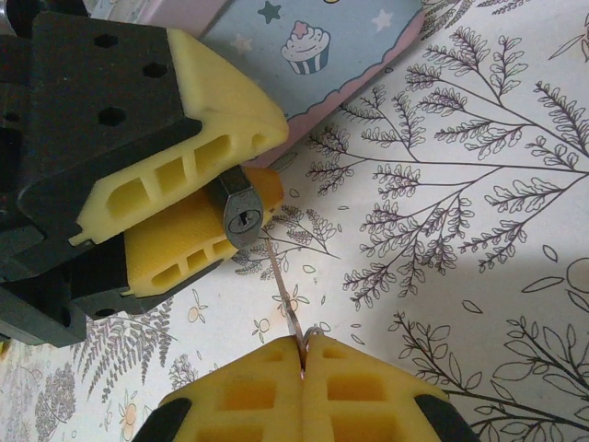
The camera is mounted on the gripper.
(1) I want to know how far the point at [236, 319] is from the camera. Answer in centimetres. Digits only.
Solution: 16.0
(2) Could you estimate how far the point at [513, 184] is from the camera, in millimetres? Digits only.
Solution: 102
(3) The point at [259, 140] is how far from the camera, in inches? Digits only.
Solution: 4.0
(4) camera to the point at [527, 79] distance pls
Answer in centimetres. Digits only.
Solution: 10.8
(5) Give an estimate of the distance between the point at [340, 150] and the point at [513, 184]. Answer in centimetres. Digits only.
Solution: 6.8
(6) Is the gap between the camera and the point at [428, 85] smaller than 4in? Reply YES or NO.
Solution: NO
